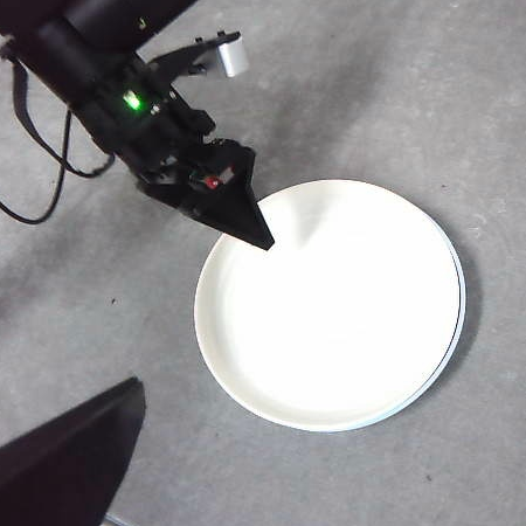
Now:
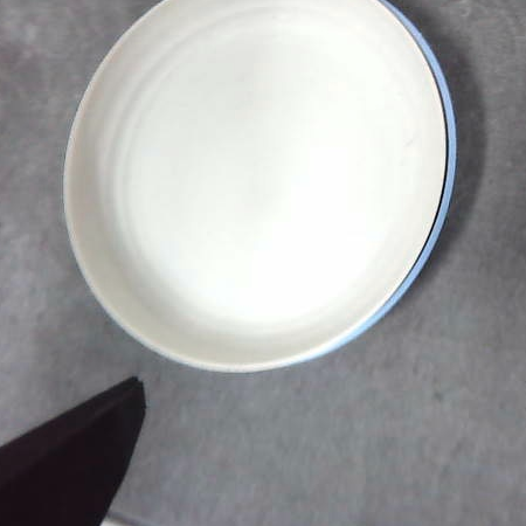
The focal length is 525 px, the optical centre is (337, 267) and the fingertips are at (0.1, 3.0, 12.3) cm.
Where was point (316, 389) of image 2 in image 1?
[339, 460]
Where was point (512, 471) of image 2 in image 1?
out of view
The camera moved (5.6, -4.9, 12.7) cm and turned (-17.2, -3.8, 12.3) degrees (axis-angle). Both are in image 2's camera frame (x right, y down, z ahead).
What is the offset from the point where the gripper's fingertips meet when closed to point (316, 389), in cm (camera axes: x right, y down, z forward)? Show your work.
Same point in image 1: (339, 460)
Lens distortion: small
Without the rotation = (339, 460) rotated by (17.2, 3.8, -12.3) degrees = (395, 288)
Disparity in y = 288 - 389 = -101 px
Pixels from centre = 288 - 267 = 21 px
Depth = (focal length * move down - pixels from centre * move ahead) / disparity = (525 * (-4.9) - 21 * 12.7) / (-101) = (-2572.5 - 266.7) / (-101) = -2839.2 / (-101) = 28.1 cm
Right of the camera = (x - centre x) * depth / focal length = (316 - 337) * 28.1 / 525 = -1.1 cm
Down from the camera = (y - centre y) * depth / focal length = (389 - 267) * 28.1 / 525 = 6.5 cm
From the fingertips = (right, down, depth) - fingertips = (-1.1, 6.5, 28.1) - (0.1, 3.0, 12.3) = (-1.2, 3.5, 15.8) cm
Between the fingers? no
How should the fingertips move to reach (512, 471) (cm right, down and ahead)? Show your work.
Same point in image 1: out of view, so can't triangulate
Depth ~ 24.0 cm
Right of the camera = (x - centre x) * depth / focal length = (512 - 337) * 24.0 / 525 = 8.0 cm
Down from the camera = (y - centre y) * depth / focal length = (471 - 267) * 24.0 / 525 = 9.3 cm
From the fingertips = (right, down, depth) - fingertips = (8.0, 9.3, 24.0) - (0.1, 3.0, 12.3) = (7.9, 6.3, 11.7) cm
Between the fingers? no
